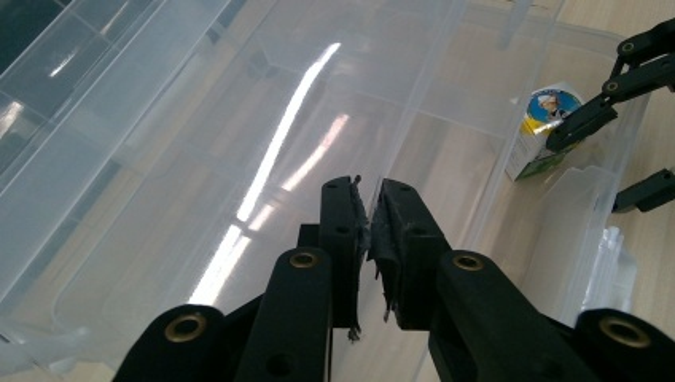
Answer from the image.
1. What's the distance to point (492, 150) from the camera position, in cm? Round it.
32 centimetres
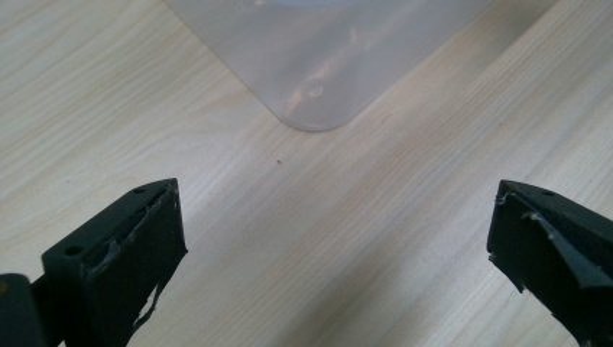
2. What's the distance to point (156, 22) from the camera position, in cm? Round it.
21 centimetres
